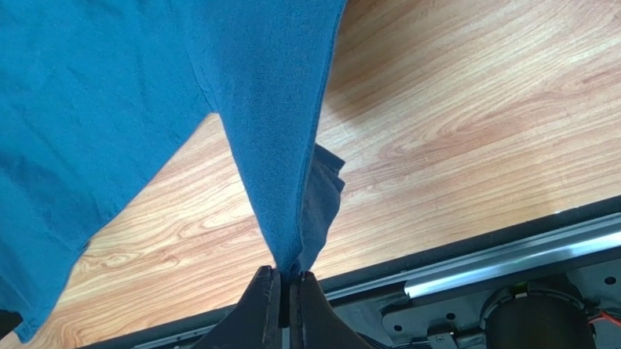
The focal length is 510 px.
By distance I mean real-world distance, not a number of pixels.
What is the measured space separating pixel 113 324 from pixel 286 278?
1.341ft

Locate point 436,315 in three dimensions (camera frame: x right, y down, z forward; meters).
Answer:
(0.091, 0.103, 0.364)

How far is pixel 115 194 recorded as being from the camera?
0.395m

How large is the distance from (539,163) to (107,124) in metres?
0.290

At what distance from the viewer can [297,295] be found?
0.114 metres

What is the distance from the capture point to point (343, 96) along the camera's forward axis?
1.027 feet

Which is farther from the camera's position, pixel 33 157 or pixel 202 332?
pixel 202 332

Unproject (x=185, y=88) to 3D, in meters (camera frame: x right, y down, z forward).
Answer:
(-0.083, -0.057, 0.336)

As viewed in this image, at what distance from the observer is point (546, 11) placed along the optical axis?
0.267m

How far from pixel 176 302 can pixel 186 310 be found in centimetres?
1.2

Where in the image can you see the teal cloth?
(277, 169)

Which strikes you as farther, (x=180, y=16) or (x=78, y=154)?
(x=78, y=154)

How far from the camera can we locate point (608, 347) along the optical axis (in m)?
0.323

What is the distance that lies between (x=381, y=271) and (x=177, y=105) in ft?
0.608

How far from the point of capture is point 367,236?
1.161 feet

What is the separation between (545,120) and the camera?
0.290 metres

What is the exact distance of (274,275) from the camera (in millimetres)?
128

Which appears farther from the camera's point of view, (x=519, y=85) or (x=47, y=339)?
(x=47, y=339)
